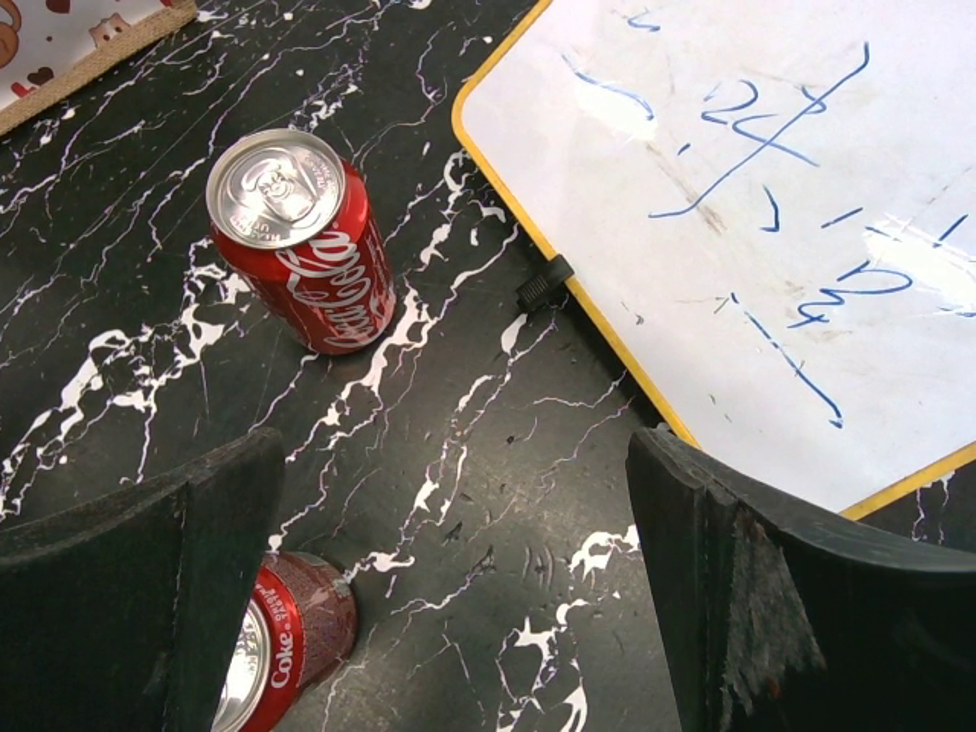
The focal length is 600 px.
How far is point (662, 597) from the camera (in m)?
0.126
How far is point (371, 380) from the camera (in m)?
0.329
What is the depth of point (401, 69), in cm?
39.1
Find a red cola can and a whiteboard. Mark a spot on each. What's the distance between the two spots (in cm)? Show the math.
Red cola can: pixel (293, 224), depth ≈ 22.8 cm
Whiteboard: pixel (748, 174), depth ≈ 27.6 cm
Gap across the image ≈ 19.8 cm
Depth gap = 27.6 - 22.8 = 4.8 cm
Straight-line distance = √(gap across the image² + depth gap²) = √(19.8² + 4.8²) = 20.4 cm
